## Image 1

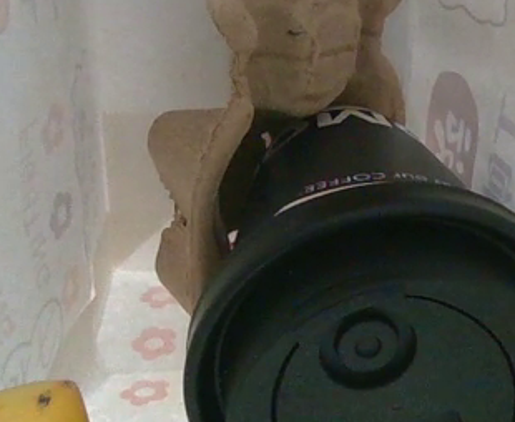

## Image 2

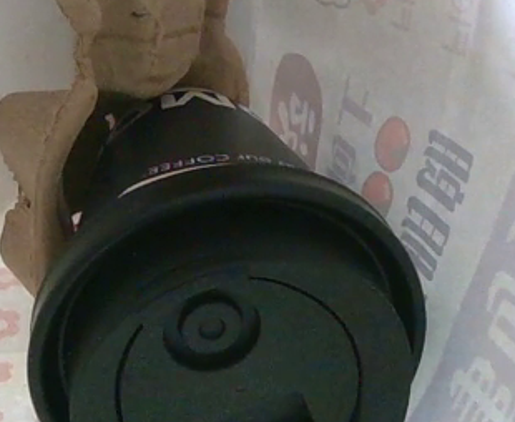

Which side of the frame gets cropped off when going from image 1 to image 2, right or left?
left
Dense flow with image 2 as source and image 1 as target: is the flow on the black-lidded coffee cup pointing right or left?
right
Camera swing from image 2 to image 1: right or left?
left
